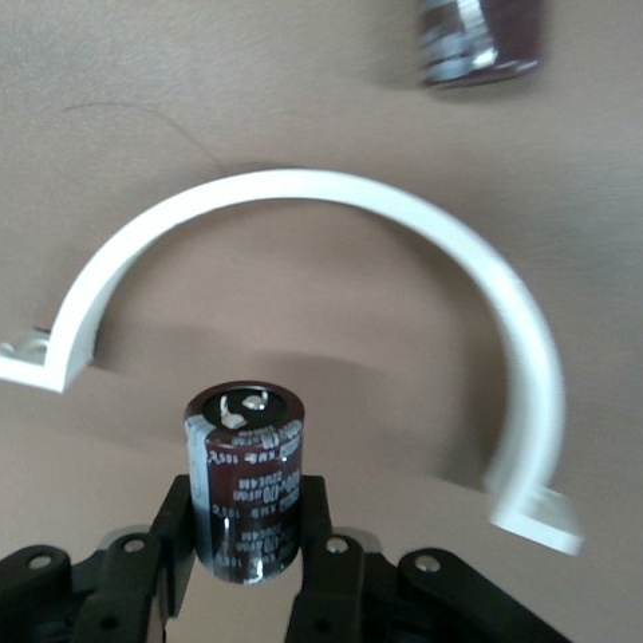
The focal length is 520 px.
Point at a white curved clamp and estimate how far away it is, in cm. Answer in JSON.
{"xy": [310, 185], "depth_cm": 13.9}
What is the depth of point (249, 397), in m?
0.139
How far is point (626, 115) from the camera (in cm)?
14.6
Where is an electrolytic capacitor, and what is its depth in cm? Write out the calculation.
Pixel: (245, 478)
Edges: (244, 382), (244, 583)
Span in pixels = 583 - 382 = 201 px
True span: about 5.2 cm
Distance = focal length * true span / span in pixels = 520 * 5.2 / 201 = 13.5 cm
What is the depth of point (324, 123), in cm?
15.5
